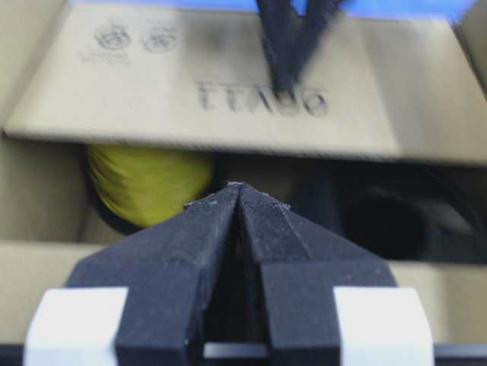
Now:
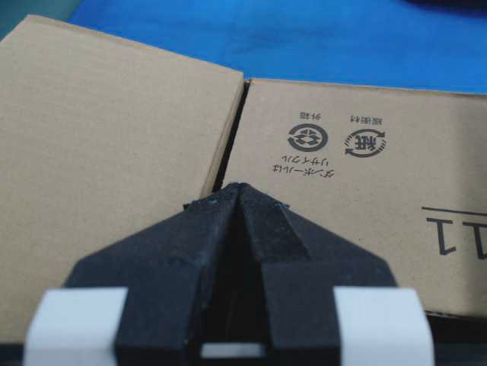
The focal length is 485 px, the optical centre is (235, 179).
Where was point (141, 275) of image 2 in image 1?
on the gripper
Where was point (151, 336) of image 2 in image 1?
on the gripper
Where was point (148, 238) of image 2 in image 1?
on the gripper
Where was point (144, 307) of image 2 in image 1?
on the gripper
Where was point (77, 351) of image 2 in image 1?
on the gripper
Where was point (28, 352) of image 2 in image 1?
on the gripper
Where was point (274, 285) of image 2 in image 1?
on the gripper
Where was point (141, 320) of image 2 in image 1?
on the gripper
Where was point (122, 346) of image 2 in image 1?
on the gripper
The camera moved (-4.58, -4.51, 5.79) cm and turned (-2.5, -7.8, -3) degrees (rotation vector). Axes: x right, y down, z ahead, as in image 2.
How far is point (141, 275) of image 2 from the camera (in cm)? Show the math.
Same point in image 1: it moves with the camera, so can't triangulate
Estimated depth ~ 7.3 cm
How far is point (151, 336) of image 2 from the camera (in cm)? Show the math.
Same point in image 1: it moves with the camera, so can't triangulate
Estimated depth ~ 6.3 cm
